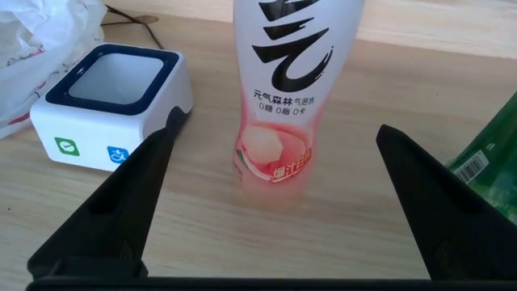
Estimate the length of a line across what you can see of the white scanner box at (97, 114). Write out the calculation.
Real size ~ 14.5 cm
Endpoints: (47, 152), (179, 52)
Apparent size = sqrt((179 - 47)**2 + (152 - 52)**2) = 166 px
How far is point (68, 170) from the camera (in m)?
0.234
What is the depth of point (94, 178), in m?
0.230
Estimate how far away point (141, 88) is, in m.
0.227
